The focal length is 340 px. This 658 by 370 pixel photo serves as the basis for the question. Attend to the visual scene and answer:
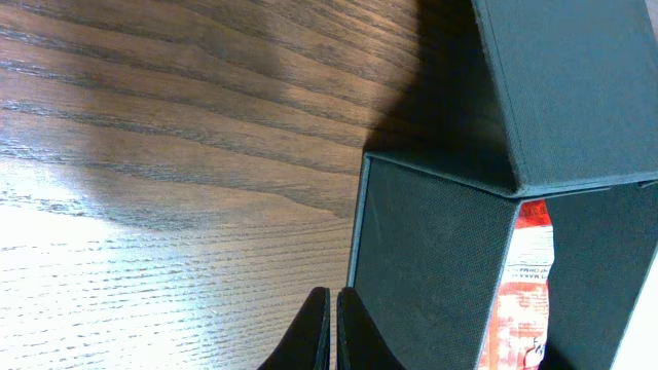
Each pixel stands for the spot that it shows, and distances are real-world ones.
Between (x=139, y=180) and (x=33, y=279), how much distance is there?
0.05 metres

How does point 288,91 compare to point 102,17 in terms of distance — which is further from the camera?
point 288,91

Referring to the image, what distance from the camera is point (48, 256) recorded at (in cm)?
11.3

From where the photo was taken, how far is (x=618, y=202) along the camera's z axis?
0.24 metres

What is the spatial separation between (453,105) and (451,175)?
83 mm

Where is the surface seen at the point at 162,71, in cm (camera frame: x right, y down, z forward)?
(-5.9, -4.0, 11.6)

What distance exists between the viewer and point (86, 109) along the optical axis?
4.24 inches

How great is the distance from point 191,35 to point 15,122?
0.06 metres

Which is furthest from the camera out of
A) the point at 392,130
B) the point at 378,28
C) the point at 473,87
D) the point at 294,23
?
the point at 473,87

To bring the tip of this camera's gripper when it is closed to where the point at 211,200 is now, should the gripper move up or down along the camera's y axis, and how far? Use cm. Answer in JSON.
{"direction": "up", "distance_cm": 2.7}

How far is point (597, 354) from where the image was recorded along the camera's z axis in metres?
0.26

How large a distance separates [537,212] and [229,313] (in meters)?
0.17

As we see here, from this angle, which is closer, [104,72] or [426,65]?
[104,72]

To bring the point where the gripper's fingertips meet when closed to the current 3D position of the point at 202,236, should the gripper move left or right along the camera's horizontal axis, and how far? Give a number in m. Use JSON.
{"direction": "left", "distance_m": 0.053}

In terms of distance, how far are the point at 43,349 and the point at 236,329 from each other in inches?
2.85

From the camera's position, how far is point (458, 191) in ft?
0.42

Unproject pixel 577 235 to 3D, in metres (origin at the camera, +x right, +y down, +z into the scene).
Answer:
(0.194, 0.040, 0.260)

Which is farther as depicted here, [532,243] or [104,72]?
[532,243]

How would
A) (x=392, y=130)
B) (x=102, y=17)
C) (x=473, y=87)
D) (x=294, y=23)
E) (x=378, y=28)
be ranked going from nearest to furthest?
(x=102, y=17) < (x=294, y=23) < (x=378, y=28) < (x=392, y=130) < (x=473, y=87)

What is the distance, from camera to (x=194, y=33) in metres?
0.12

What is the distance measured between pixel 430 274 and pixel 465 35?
134 mm

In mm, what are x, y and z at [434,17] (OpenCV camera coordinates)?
(53, -87, 172)

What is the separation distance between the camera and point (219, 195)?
0.14 metres

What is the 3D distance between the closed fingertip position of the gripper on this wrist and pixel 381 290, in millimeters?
82

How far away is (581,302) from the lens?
260mm

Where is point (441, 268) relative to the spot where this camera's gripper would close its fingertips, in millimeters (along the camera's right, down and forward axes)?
(47, 1, 43)

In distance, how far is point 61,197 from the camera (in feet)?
0.36
